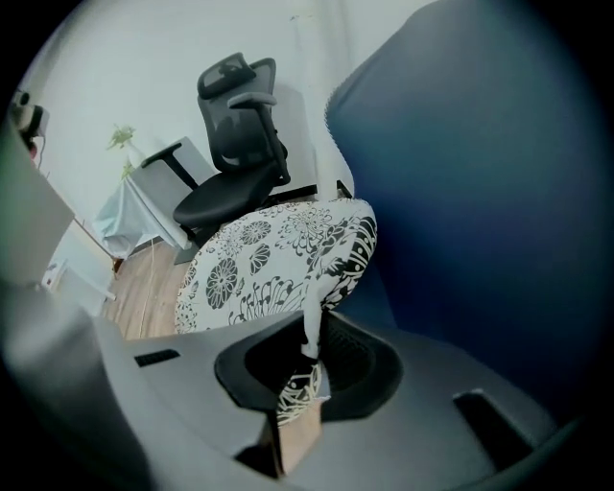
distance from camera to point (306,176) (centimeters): 117.2
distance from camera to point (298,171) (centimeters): 112.4
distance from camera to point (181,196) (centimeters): 65.6
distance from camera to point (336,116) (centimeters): 22.5
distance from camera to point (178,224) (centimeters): 58.7
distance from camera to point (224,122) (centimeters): 62.5
